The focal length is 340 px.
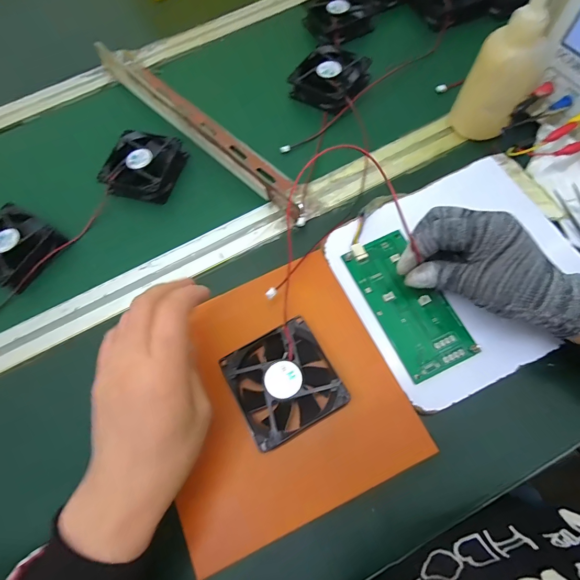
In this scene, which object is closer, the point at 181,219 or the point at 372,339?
the point at 372,339

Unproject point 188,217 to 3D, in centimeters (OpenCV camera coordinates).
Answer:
(-13.6, -9.7, 46.0)

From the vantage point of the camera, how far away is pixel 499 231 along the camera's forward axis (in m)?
0.247

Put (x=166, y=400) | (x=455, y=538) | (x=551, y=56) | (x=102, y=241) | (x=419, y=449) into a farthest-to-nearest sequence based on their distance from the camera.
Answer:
(x=102, y=241) → (x=551, y=56) → (x=419, y=449) → (x=455, y=538) → (x=166, y=400)

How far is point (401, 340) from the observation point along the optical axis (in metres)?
0.305

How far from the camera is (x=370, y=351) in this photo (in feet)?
0.990

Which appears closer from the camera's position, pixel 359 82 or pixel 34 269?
pixel 34 269

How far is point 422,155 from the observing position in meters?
0.399

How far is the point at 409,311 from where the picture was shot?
1.021 feet

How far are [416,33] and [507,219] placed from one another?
0.398 m

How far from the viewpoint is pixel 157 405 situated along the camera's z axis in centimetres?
19.2

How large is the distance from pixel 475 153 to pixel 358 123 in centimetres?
13.9

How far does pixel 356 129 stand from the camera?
1.375ft

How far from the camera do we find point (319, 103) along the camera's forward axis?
44.3 centimetres

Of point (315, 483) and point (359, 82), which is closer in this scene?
point (315, 483)

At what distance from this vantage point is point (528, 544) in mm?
217

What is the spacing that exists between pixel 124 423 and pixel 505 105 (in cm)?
44.6

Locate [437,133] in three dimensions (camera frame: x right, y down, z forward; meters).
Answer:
(0.171, -0.181, 0.398)

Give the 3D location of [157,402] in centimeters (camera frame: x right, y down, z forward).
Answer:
(-7.4, 6.3, 19.2)

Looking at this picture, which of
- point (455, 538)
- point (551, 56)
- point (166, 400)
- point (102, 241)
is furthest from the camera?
point (102, 241)

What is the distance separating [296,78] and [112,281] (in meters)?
0.334

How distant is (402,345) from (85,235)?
15.01 inches

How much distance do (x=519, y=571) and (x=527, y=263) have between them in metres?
0.192
